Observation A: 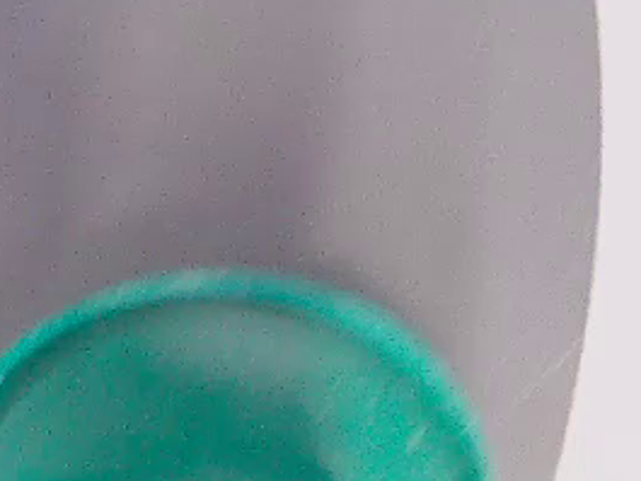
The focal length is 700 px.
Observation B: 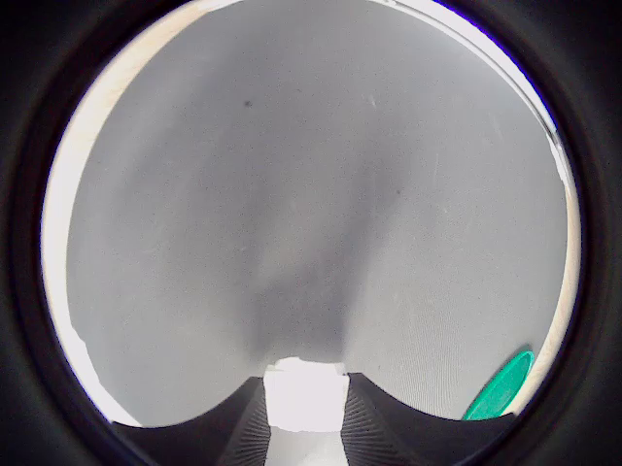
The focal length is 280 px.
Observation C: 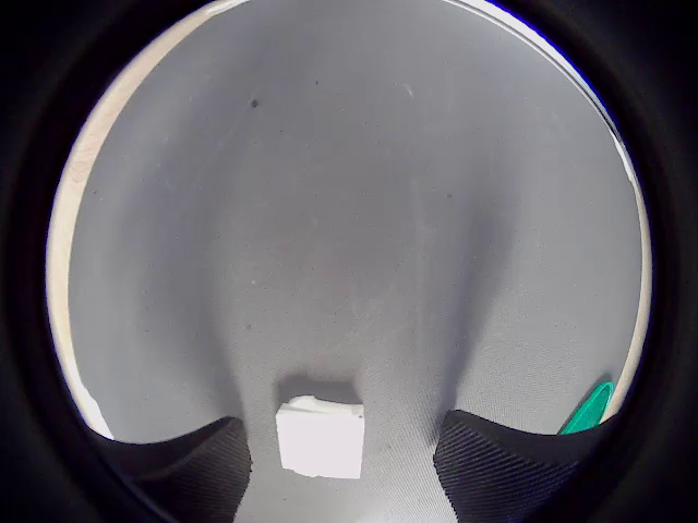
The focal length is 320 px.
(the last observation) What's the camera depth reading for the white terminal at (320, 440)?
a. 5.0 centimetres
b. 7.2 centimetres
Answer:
b. 7.2 centimetres
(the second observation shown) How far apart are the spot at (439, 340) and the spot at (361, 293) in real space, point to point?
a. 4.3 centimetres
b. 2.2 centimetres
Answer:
a. 4.3 centimetres
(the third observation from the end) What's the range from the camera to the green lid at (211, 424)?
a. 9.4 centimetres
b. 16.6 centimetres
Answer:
a. 9.4 centimetres
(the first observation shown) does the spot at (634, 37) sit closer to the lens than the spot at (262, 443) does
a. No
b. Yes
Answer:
a. No
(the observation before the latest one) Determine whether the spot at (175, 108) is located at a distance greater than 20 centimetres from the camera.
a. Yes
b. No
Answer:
b. No
